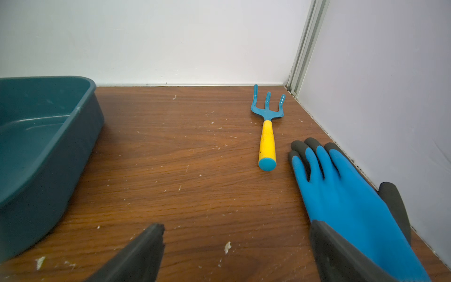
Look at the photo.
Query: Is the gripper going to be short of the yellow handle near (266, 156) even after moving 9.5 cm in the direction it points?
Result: Yes.
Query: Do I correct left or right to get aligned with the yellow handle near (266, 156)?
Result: Right.
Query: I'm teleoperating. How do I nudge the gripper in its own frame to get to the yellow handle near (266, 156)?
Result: Right: 4.6 cm, then down: 3.3 cm, then forward: 13.7 cm.
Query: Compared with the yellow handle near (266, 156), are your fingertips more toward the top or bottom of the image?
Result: Bottom.
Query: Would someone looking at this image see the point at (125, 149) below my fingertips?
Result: No.
